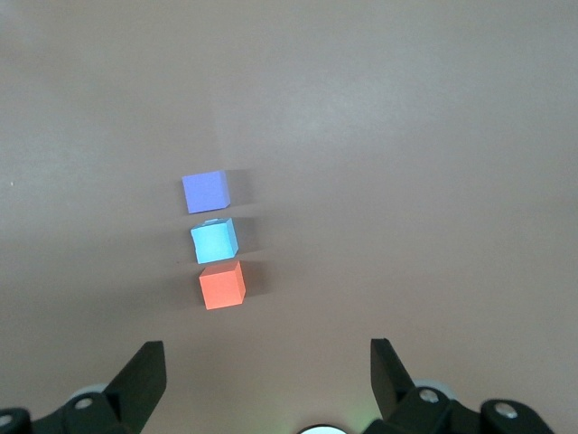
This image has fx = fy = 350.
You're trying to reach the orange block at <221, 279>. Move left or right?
left
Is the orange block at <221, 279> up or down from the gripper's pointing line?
down
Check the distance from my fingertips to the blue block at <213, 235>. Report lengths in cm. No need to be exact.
42 cm
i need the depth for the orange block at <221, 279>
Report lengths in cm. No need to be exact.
59 cm
